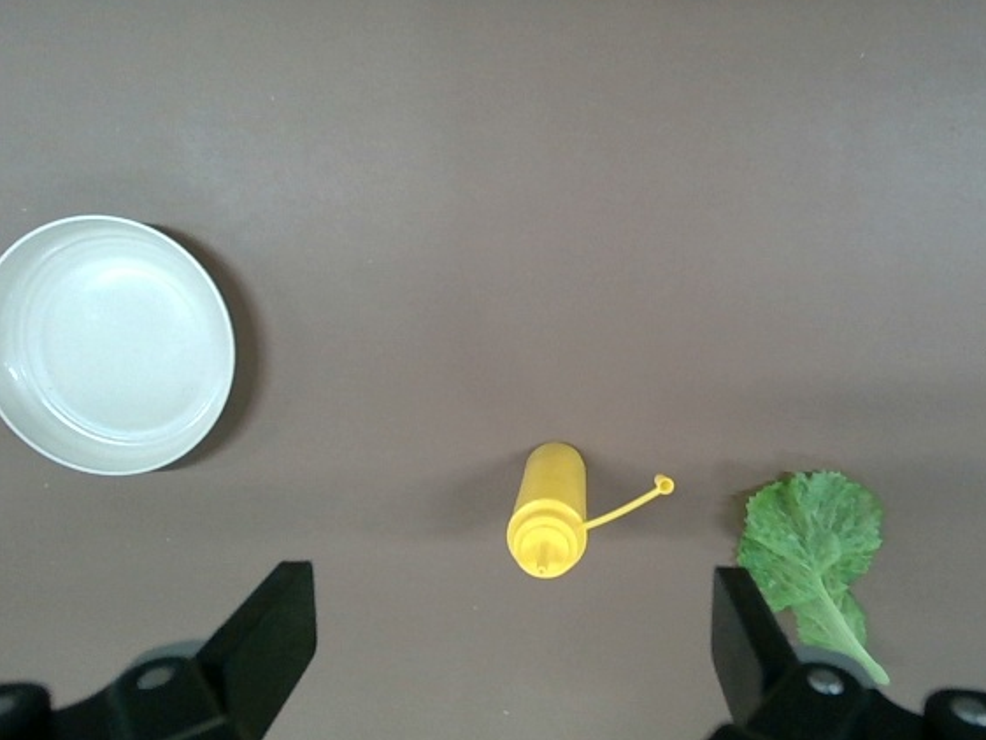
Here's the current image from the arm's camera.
> Does reaching the green lettuce leaf mean moving the hand left or right?
a. right
b. left
a.
> Left/right offset of the yellow squeeze bottle with respect to the end effector? (Unit: inches)
right by 0.2 in
> How far is the yellow squeeze bottle in front of your fingers, counting only the direction they point?
a. 8.7 in
b. 4.0 in
a.
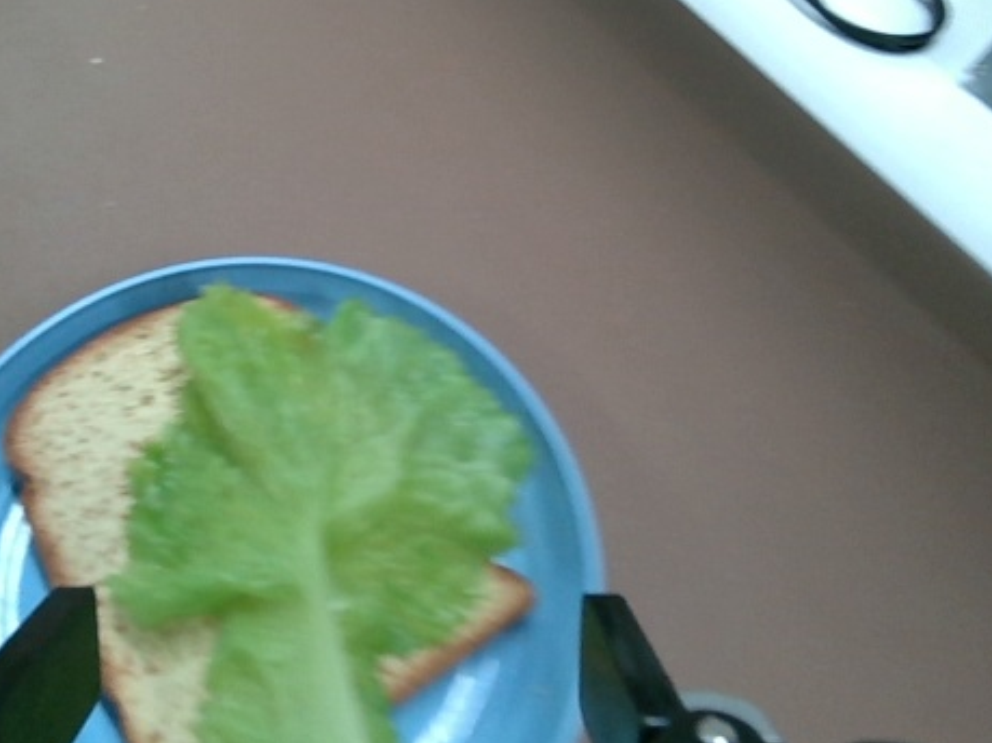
> Does reaching the blue plate near <489, 737> mean moving the hand left or right?
a. right
b. left
a.
> Left/right offset of the lettuce with respect to the end effector? (Unit: inches)
left by 0.4 in
> How far is the blue plate near <489, 737> in front of your fingers, counting only the direction they point?
a. 3.9 in
b. 2.4 in
b.
